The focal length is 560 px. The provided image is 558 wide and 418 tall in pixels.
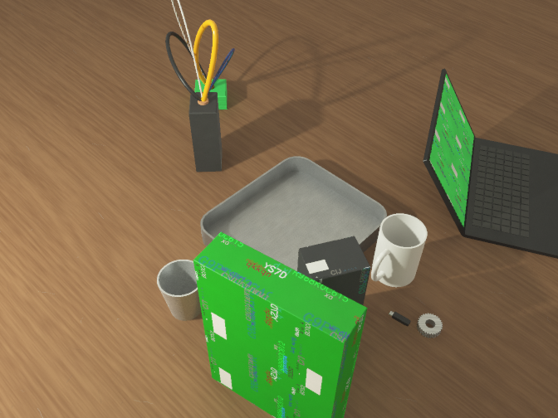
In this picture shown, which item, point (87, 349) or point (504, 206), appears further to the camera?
point (504, 206)

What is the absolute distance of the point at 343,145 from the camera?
1302 mm

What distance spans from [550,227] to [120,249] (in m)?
0.848

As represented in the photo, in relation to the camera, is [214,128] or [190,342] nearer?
[190,342]

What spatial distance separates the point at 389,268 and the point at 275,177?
0.342 meters

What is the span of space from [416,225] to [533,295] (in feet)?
0.841

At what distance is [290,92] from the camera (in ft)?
4.745

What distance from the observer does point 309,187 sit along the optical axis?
1199 mm

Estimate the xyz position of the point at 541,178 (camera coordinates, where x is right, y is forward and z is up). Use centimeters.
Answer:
(57.8, 121.4, 6.7)

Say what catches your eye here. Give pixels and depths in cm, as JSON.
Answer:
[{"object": "box", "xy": [276, 332], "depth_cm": 67.9}, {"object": "cup", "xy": [180, 284], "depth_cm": 98.6}, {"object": "mug", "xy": [397, 257], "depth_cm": 96.5}, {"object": "laptop", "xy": [498, 184], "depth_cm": 119.8}]

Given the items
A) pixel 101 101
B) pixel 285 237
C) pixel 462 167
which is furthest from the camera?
pixel 101 101

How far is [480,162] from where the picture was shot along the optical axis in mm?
1248

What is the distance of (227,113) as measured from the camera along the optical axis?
1382 millimetres

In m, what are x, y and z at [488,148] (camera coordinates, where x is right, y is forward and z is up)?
(0.485, 1.283, 0.141)

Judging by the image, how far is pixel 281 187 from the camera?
119.8 centimetres

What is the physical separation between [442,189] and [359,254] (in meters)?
0.286

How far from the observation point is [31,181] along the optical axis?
1.209 metres

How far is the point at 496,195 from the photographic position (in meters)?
1.175
